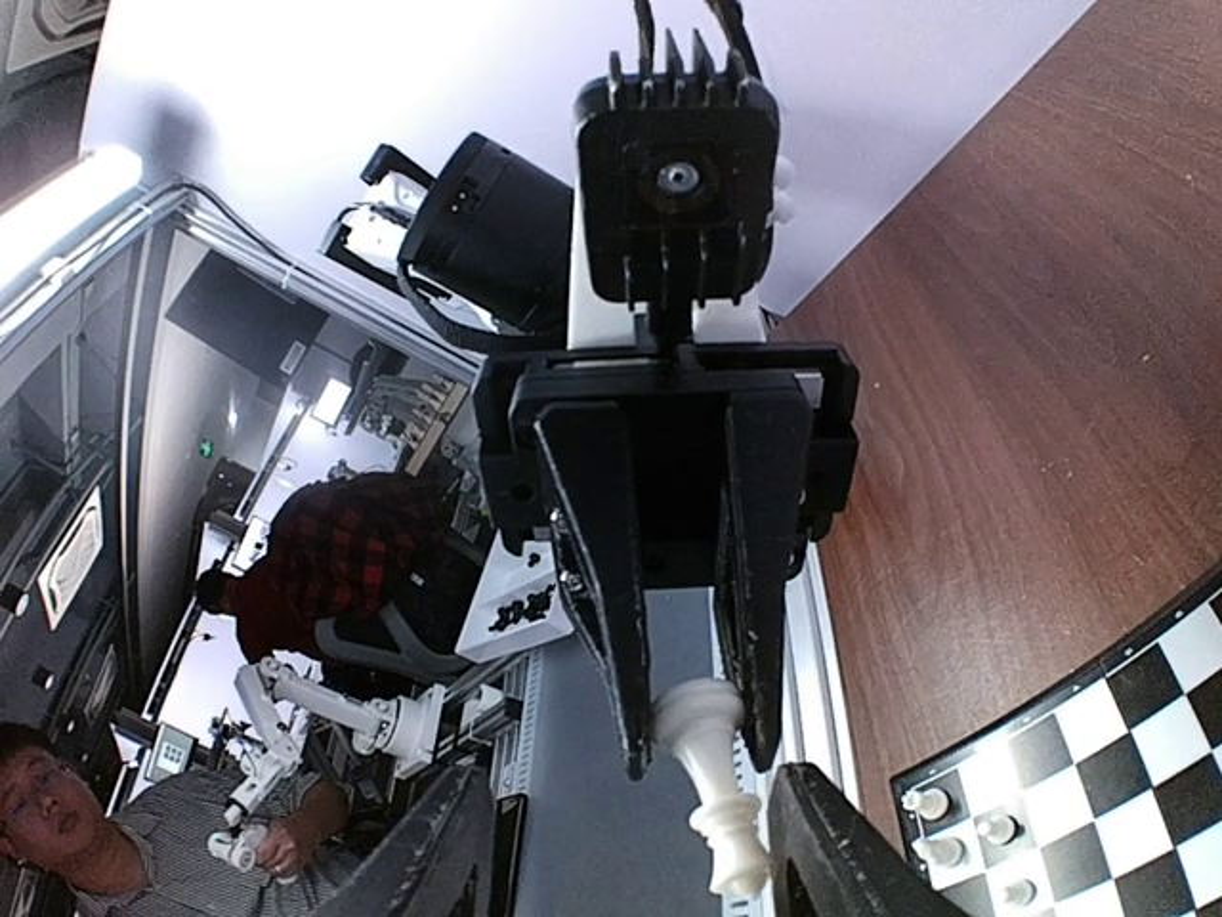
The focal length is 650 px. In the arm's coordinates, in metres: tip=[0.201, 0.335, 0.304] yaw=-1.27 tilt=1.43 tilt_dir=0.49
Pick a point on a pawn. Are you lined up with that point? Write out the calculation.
Pawn: at (944, 851)
Spot straight below the gripper: (708, 819)
Offset right in the image ≈ -0.081 m (measured in the arm's xy plane; from this camera angle, the point appears right of the landing spot)
Offset up in the image ≈ 0.046 m (measured in the arm's xy plane; from this camera angle, the point appears below the landing spot)
Image right, in the arm's axes = (cos(yaw), sin(yaw)) = (cos(-1.27), sin(-1.27)) = (0.296, -0.955)
Image up, in the arm's axes = (-sin(yaw), cos(yaw)) = (0.955, 0.296)
Move = offset right × image right + offset up × image up = -0.081 × (0.296, -0.955) + 0.046 × (0.955, 0.296) = (0.020, 0.091) m
Goal = tip + move = (0.201, 0.335) + (0.020, 0.091) = (0.221, 0.426) m
Length of the move = √(0.020² + 0.091²) = 0.093 m
Lined up (within 0.02 m)? 0.093 ≥ 0.02, so no
